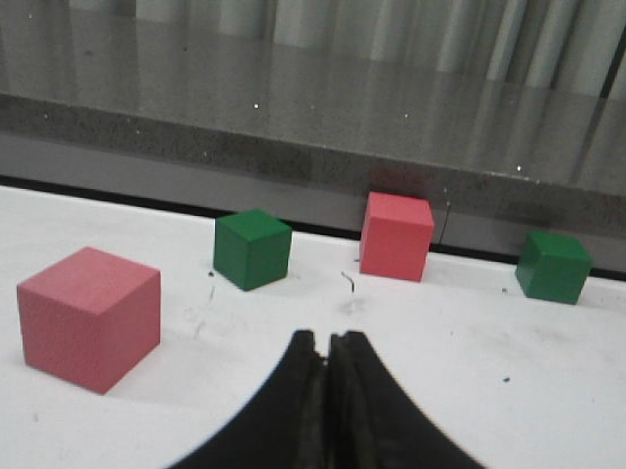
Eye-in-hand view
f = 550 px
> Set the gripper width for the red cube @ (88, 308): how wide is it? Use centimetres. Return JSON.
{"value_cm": 9.3}
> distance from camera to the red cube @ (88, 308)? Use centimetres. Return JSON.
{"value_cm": 31.8}
